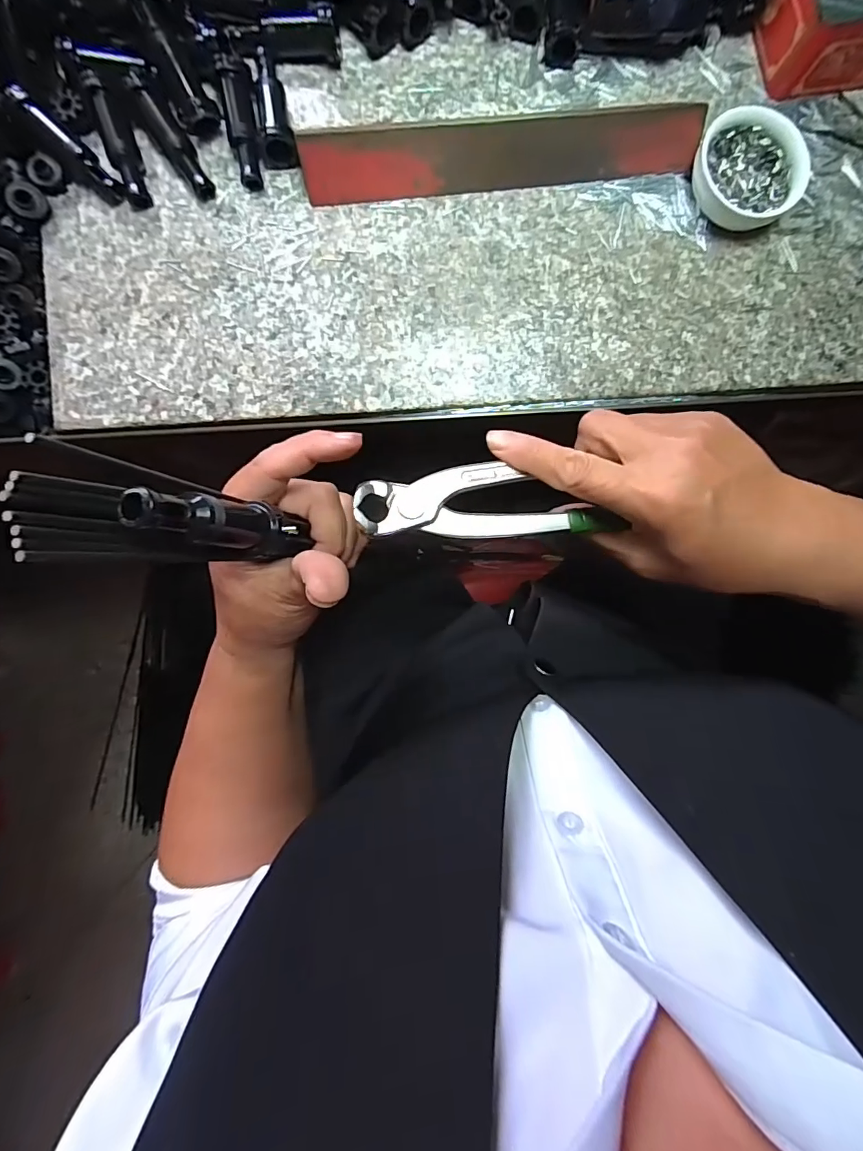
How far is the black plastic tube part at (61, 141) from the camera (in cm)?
27.9
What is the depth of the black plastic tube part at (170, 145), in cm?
28.5
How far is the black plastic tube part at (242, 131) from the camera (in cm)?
29.0
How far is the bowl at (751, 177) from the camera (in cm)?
31.7
